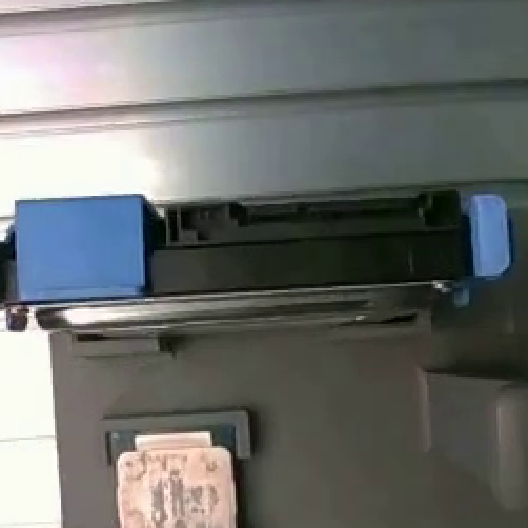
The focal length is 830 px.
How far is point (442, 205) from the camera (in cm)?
17.0
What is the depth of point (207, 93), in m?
0.320
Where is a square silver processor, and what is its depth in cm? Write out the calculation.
Pixel: (173, 482)
Edges: (116, 502), (236, 497)
Apparent span = √((236 − 116)² + (502 − 497)²) = 120 px
True span ≈ 4.4 cm
Distance from the camera = focal length × true span ÷ apparent span = 830 × 4.4 ÷ 120 = 30.4 cm
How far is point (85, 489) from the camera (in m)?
0.319
